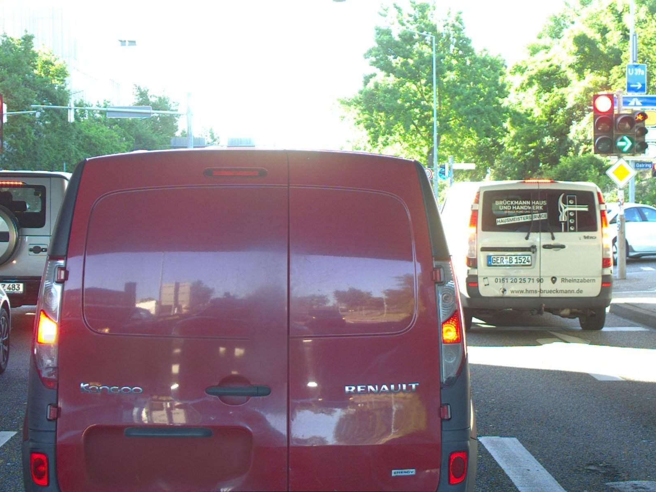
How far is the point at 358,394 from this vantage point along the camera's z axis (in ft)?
16.7

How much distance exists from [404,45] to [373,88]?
313cm

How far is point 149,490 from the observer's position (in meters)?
5.06

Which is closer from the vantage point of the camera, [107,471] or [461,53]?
[107,471]

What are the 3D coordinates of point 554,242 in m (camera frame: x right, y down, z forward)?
(2.65, -0.04, 16.45)

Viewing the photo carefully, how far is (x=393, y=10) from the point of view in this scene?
75.7 metres

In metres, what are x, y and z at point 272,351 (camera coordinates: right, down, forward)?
(-0.20, 0.38, 5.05)

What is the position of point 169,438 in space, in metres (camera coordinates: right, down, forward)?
(-0.57, 0.69, 5.07)

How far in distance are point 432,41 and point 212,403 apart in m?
69.9

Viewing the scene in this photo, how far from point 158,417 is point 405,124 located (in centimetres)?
6878

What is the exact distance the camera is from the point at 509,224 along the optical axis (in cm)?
1637

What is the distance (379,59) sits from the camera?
3001 inches

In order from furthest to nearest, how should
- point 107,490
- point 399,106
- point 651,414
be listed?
point 399,106
point 651,414
point 107,490

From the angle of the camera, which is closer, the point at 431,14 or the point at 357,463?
the point at 357,463

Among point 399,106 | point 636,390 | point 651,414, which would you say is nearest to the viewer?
point 651,414

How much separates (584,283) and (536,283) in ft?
1.79

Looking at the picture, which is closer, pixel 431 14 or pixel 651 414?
pixel 651 414

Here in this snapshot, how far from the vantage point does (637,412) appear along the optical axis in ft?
35.8

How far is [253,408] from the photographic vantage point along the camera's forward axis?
16.5 ft

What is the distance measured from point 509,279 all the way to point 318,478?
11.6 metres

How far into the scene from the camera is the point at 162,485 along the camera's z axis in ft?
16.5

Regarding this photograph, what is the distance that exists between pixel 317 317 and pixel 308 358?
15cm

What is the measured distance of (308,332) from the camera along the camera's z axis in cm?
508
